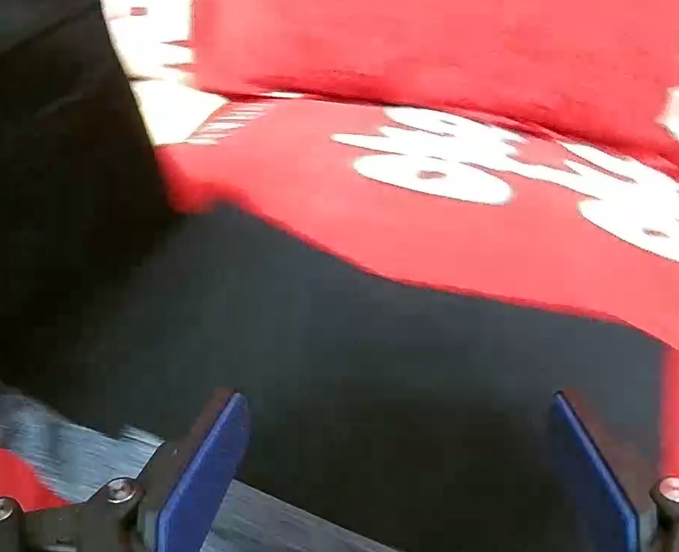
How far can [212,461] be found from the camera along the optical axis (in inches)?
3.67

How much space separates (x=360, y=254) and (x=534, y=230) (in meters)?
0.127

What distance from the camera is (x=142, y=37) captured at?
1.857 feet

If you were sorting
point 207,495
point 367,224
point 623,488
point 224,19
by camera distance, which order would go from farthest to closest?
1. point 224,19
2. point 367,224
3. point 207,495
4. point 623,488

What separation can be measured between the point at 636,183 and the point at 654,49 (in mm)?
132

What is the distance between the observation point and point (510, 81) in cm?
40.3

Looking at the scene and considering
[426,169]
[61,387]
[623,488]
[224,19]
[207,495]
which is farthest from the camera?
[224,19]

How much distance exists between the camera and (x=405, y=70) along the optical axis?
447 millimetres

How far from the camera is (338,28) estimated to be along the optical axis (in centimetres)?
44.6

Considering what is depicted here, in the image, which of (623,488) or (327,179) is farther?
(327,179)

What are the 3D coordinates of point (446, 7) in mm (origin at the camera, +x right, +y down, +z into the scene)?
(97, -260, 388)

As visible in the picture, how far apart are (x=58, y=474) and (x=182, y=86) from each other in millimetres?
552

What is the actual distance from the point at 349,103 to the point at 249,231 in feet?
0.973

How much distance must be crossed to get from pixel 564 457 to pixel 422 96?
43.5 cm

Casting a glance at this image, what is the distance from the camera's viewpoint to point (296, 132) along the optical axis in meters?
0.456

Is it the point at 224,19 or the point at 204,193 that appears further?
the point at 224,19

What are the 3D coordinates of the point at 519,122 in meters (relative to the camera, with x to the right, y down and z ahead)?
(0.183, -0.160, 0.435)

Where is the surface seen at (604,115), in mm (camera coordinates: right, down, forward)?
(253, -158, 378)

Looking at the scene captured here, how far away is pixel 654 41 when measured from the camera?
1.022 ft

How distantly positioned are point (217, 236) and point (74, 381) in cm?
12.6

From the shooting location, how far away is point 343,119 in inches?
18.82

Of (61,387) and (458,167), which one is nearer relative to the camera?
(61,387)

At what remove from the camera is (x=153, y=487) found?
0.254 feet
